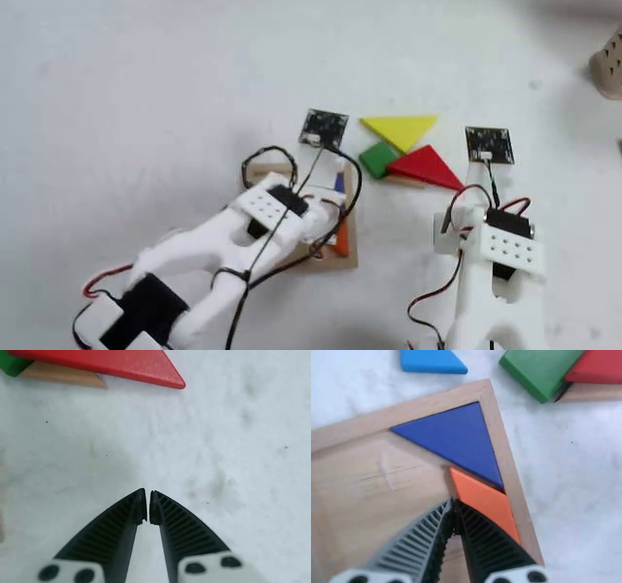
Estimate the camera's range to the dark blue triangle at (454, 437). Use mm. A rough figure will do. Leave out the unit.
117

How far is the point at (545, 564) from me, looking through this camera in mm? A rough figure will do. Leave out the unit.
136

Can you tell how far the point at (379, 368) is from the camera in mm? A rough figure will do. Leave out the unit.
117

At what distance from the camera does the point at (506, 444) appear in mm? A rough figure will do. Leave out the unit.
121

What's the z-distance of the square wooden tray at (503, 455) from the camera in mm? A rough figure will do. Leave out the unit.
121

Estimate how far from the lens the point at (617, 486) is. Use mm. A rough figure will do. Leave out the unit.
139

